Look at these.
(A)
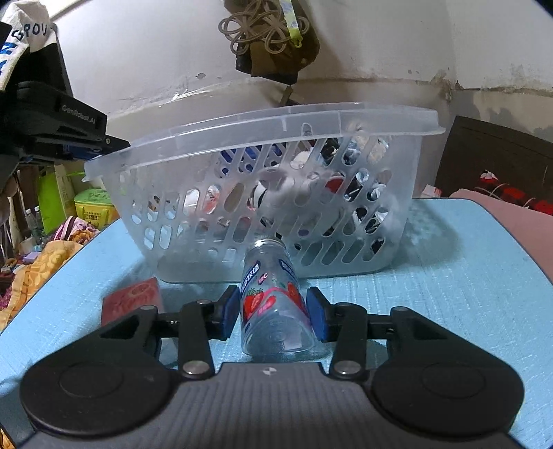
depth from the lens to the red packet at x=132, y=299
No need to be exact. Looks like 16cm.
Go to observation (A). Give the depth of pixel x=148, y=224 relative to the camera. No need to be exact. I'd say 19cm.
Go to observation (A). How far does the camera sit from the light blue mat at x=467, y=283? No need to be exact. Looks like 16cm.
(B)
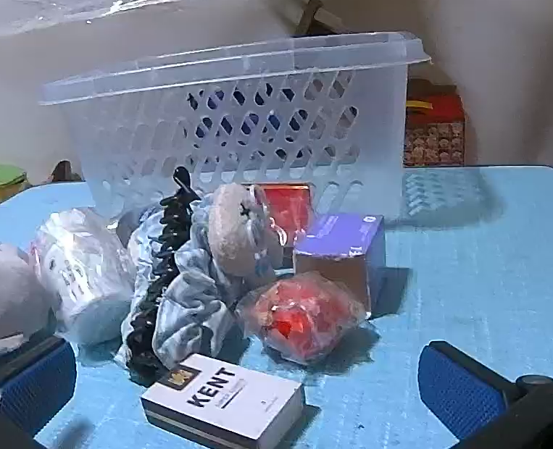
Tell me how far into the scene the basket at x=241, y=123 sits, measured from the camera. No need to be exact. That's 33cm.
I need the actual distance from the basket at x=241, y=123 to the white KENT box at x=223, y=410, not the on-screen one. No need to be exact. Roughly 20cm in a straight line.
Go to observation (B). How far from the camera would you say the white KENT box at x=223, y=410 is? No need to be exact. Approximately 19cm.
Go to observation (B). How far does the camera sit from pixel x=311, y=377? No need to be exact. It's about 22cm away.
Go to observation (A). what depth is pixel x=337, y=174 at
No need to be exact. About 15cm.
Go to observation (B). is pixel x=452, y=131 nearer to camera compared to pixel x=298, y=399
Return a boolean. False
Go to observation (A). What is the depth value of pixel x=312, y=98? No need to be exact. About 90cm.
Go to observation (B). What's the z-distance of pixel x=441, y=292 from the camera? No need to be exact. I'd say 27cm.
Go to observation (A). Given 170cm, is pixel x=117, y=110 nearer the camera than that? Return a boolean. True
